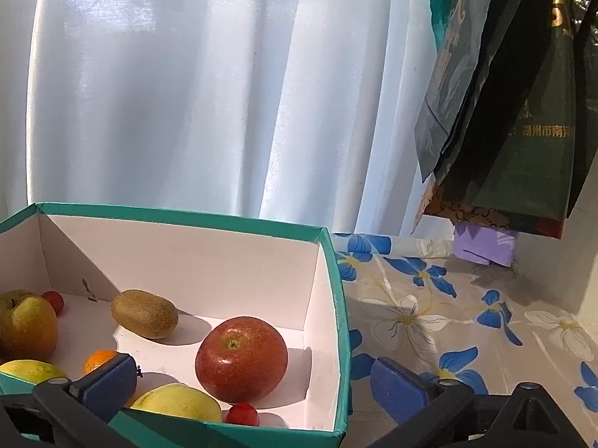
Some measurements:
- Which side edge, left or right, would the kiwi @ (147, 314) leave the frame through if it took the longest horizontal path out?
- Right
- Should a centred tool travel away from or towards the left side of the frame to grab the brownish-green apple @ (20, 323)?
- Towards
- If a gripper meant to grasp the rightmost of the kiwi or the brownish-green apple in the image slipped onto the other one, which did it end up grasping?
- The brownish-green apple
